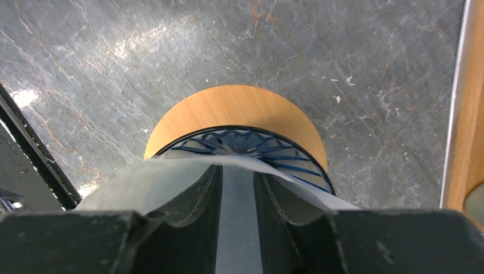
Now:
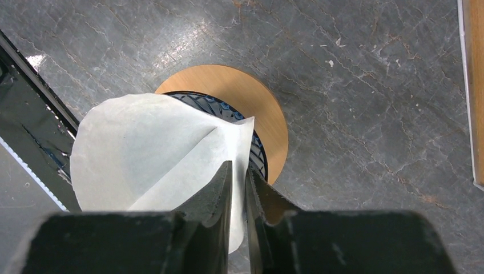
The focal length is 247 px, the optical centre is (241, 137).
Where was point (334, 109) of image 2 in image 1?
[332, 145]
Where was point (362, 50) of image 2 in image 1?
[368, 92]
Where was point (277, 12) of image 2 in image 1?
[295, 35]
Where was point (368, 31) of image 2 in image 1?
[378, 75]
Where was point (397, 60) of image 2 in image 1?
[397, 109]
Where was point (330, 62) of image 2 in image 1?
[337, 98]
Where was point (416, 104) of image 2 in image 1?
[405, 153]
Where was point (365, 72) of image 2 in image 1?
[367, 115]
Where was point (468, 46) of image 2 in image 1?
[456, 108]
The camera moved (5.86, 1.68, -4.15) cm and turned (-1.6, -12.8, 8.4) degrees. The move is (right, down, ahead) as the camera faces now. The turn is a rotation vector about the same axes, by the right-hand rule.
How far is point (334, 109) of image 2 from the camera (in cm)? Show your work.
Match in image 1: (332, 145)
Lens distortion: small
Corrected for the turn = (332, 145) rotated by (1.6, 12.8, -8.4) degrees = (401, 119)
Parallax in x = 401 - 334 = 67 px
Pixels from centre = 401 - 241 = 160 px
Depth = (focal length * move right - pixels from centre * move ahead) / parallax = (247 * 5.86 - 160 * (-4.15)) / 67 = (1447.42 - (-664)) / 67 = 2111.42 / 67 = 31.5 cm
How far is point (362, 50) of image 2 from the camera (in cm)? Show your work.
Match in image 1: (368, 92)
Lens distortion: small
Corrected for the turn = (368, 92) rotated by (1.6, 12.8, -8.4) degrees = (439, 52)
Parallax in x = 439 - 362 = 77 px
Pixels from centre = 439 - 241 = 198 px
Depth = (focal length * move right - pixels from centre * move ahead) / parallax = (247 * 5.86 - 198 * (-4.15)) / 77 = (1447.42 - (-821.7)) / 77 = 2269.12 / 77 = 29.5 cm
